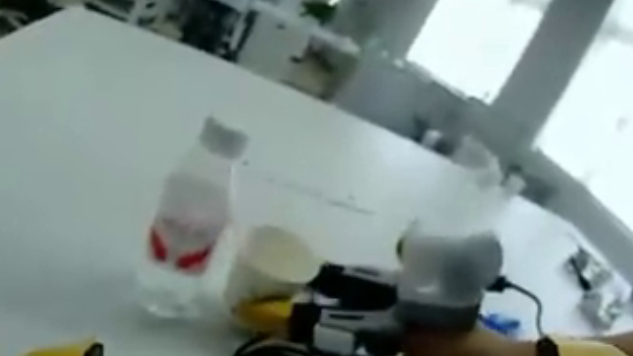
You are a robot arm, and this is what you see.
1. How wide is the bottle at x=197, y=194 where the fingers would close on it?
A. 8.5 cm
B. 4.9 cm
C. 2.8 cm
B
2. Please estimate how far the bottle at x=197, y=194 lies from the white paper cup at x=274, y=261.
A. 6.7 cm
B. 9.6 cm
B
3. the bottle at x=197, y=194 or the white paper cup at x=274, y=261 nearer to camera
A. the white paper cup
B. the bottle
B
